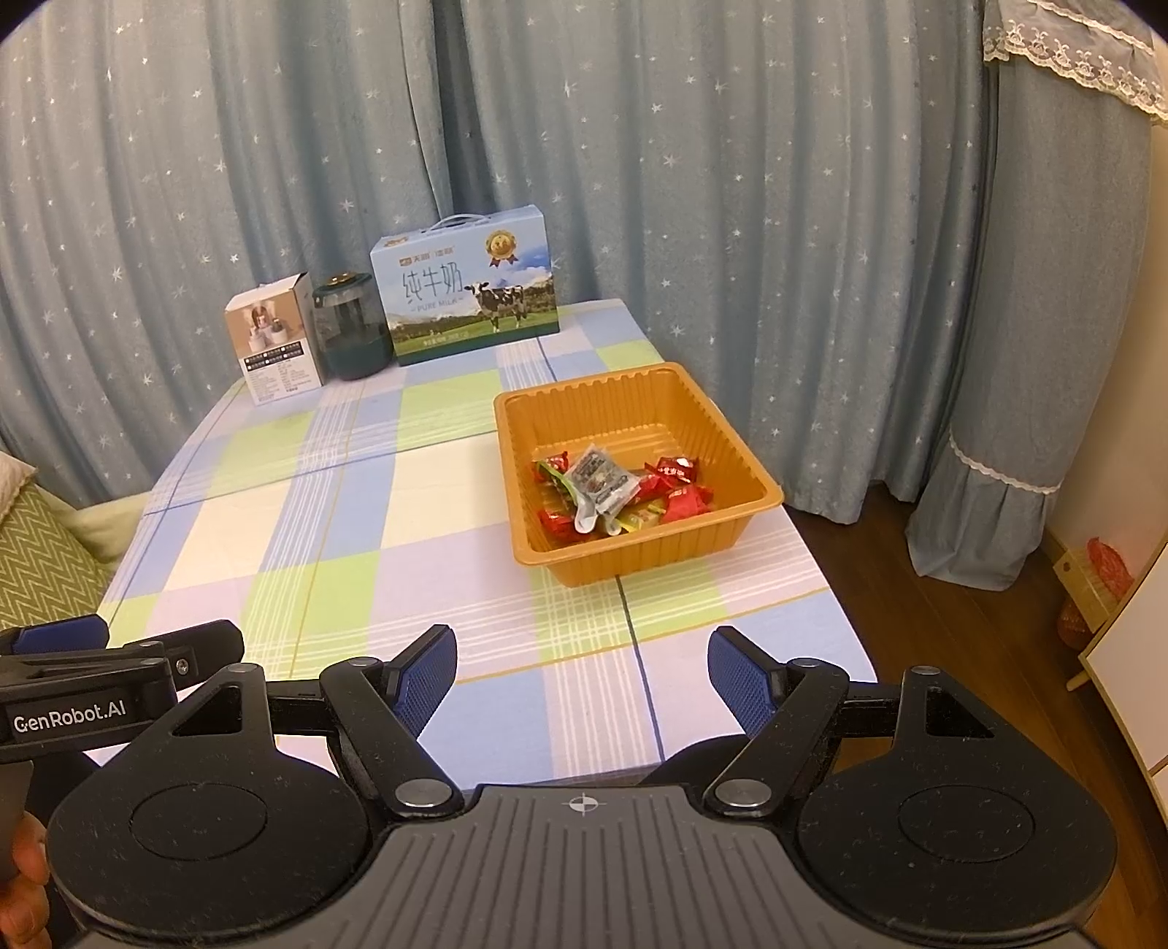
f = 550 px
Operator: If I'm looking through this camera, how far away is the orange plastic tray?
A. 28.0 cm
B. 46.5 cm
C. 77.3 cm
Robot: B.
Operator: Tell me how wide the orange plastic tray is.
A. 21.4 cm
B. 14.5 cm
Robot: A.
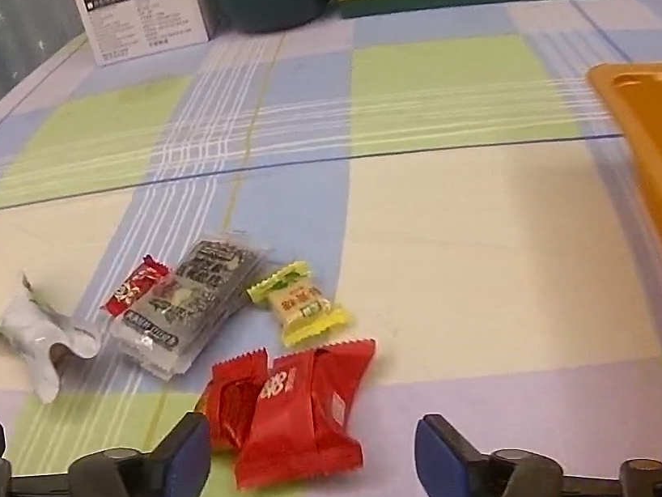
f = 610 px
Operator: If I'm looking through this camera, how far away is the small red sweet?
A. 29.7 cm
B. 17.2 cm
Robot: A.
